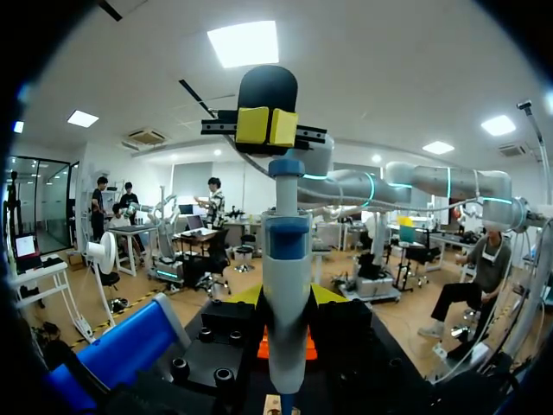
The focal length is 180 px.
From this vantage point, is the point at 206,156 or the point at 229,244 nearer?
the point at 229,244

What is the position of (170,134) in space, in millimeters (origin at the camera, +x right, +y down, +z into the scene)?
(-2396, -1717, 3022)

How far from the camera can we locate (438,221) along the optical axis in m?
3.48

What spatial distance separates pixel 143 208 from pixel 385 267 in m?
3.67

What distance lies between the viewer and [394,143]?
3.31m

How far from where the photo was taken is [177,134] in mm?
3095

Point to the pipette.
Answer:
[287,242]

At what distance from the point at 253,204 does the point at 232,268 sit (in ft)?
8.15

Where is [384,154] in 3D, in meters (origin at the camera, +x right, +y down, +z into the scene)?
(2.424, -1.518, 3.848)

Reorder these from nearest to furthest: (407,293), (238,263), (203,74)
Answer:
1. (203,74)
2. (407,293)
3. (238,263)

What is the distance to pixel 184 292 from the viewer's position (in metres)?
2.03

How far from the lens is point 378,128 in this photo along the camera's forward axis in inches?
108.34

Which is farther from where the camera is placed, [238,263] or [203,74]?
[238,263]

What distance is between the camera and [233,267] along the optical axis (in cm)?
319.0

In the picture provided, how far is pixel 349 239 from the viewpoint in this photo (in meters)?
4.81

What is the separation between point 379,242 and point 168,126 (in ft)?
13.32

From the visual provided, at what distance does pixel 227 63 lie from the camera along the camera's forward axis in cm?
127.6

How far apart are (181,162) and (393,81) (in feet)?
19.78
